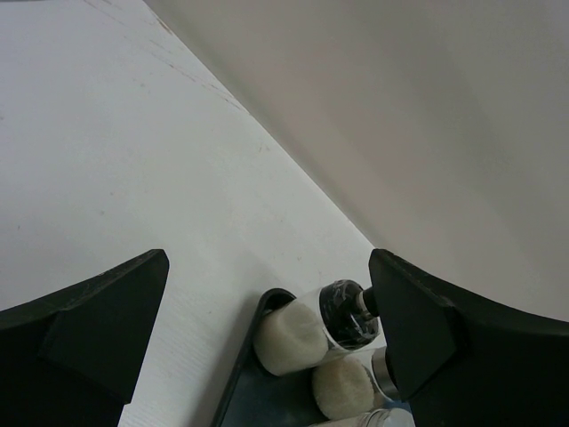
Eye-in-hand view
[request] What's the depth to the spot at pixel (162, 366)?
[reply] Roughly 26.4 cm.
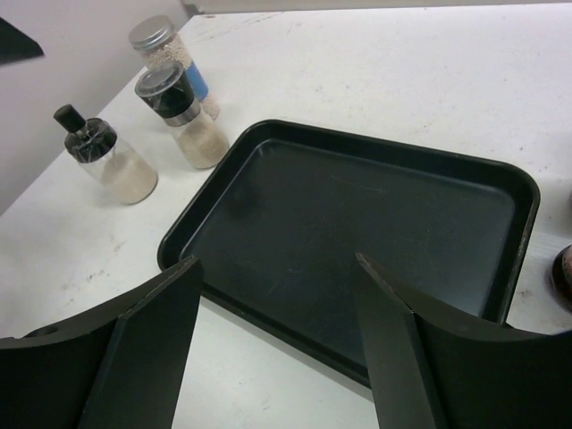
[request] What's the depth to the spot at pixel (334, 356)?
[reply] Roughly 30.4 cm.
